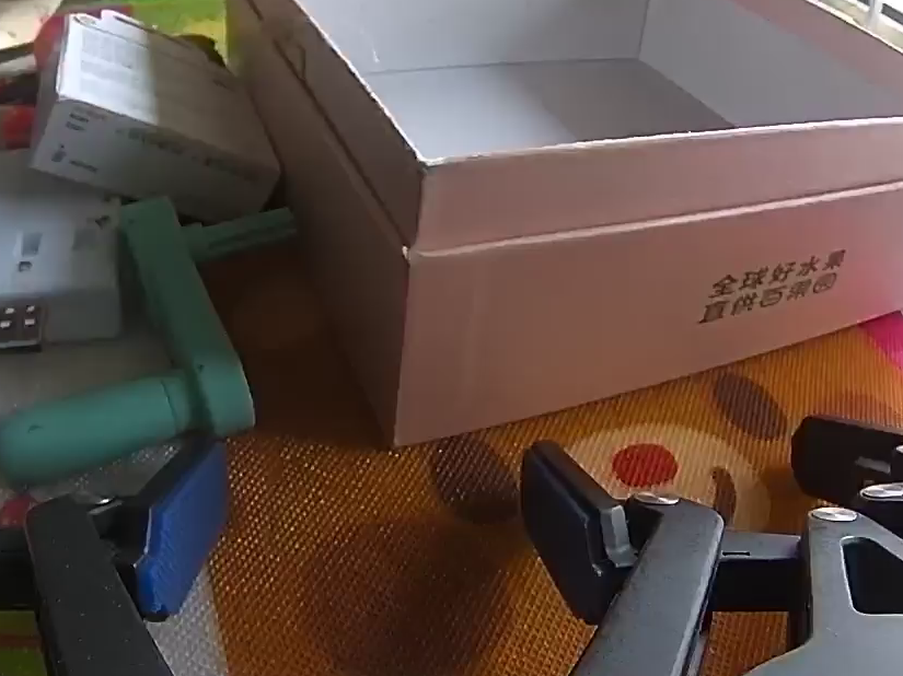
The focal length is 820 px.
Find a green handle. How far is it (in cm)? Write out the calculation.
Pixel: (59, 440)
Endpoints: (82, 393), (105, 463)
Apparent size = sqrt((105 - 82)^2 + (463 - 393)^2) = 74 px
Actual size: about 1.5 cm
Depth = focal length * actual size / apparent size = 820 * 1.5 / 74 = 16.6 cm
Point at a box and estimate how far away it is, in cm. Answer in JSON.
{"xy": [582, 163], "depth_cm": 14.7}
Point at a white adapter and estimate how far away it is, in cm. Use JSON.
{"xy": [29, 267], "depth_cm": 19.4}
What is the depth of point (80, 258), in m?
0.20
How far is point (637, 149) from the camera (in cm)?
15.0
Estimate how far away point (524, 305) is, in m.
0.16
